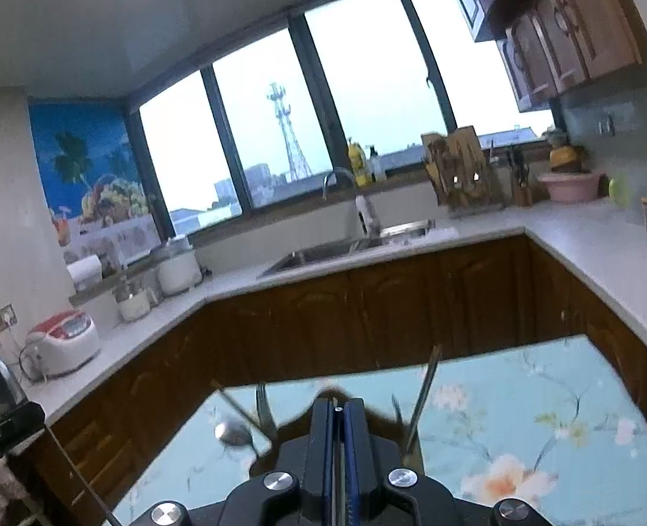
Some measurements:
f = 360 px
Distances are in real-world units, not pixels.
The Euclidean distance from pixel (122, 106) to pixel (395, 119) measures 1.8 m.
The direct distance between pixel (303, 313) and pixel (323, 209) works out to 0.6 m.
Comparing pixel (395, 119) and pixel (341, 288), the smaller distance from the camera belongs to pixel (341, 288).
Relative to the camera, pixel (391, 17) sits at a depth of 1.6 m.
